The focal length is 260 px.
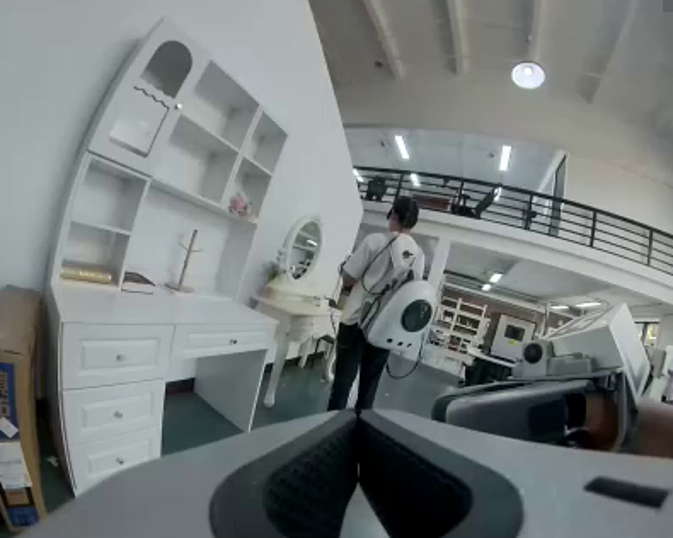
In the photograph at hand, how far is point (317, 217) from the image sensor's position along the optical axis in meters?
2.42

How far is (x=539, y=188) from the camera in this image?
4.79 metres

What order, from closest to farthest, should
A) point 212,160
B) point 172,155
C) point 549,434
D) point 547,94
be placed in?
point 549,434, point 172,155, point 212,160, point 547,94

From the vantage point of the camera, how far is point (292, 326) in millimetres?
1824

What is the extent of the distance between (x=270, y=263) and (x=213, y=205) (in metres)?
0.88

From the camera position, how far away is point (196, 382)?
161.4 cm

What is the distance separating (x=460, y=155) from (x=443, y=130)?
0.83m

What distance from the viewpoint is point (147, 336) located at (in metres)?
0.76

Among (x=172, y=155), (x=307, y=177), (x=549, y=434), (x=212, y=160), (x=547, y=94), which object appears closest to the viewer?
(x=549, y=434)

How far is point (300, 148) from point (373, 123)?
3.96 m

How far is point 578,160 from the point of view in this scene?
371.6 cm

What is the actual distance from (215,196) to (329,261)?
170.7 centimetres

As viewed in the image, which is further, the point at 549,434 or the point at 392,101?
the point at 392,101

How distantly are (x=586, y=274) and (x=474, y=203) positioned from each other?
253.2cm

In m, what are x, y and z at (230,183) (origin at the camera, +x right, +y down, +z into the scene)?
(-0.580, -0.477, 1.343)

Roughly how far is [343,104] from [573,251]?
5.65 metres

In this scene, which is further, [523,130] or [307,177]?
[523,130]

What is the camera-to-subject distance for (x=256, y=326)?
1.24m

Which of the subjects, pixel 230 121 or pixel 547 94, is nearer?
pixel 230 121

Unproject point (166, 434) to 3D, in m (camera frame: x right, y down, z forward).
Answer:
(-0.959, 0.898, 1.119)

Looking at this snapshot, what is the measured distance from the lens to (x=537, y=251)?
3819mm

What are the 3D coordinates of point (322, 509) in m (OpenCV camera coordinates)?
(-0.006, 0.087, 0.071)

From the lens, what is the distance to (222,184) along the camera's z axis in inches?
52.57
